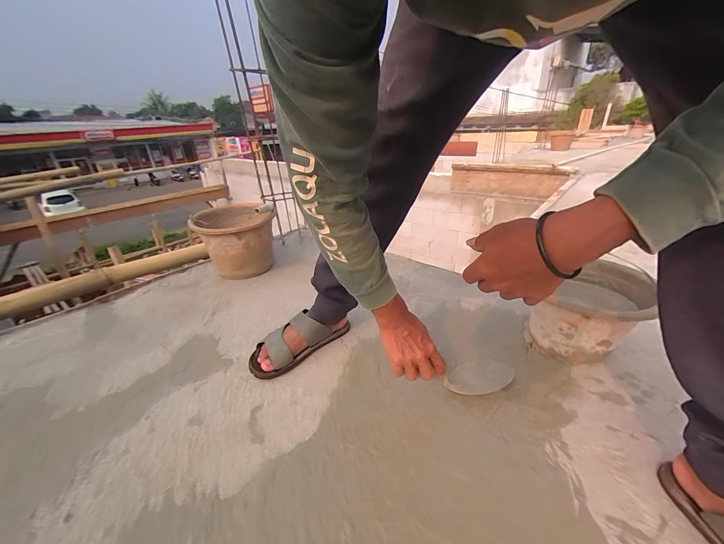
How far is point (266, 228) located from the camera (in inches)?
40.17

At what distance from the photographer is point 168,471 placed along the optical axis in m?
0.46

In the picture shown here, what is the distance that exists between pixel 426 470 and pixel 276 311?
0.56 metres

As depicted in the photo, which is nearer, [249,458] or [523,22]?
[523,22]

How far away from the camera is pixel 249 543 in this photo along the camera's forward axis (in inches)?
14.89

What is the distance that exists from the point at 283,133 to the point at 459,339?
59.8cm

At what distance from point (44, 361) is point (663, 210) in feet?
3.63

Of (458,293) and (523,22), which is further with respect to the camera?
(458,293)

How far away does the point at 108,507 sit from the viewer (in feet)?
1.39

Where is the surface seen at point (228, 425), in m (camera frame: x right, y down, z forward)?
(-0.232, 0.267, 0.531)

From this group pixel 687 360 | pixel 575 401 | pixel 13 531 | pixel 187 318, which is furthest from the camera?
pixel 187 318

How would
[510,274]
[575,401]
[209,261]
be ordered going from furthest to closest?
[209,261] > [575,401] > [510,274]

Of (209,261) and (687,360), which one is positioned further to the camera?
(209,261)

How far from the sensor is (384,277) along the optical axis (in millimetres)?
444

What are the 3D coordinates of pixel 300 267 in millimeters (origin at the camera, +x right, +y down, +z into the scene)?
(-226, -18, 1111)

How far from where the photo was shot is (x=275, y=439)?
50.7 centimetres

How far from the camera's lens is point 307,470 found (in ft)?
1.51

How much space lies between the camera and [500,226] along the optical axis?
1.024 ft

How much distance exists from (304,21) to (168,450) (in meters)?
0.61

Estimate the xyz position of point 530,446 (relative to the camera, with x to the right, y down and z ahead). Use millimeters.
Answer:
(265, 275, 481)

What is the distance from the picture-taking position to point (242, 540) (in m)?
0.38

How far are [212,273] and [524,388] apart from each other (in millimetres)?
1015

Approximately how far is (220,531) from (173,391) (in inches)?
11.84
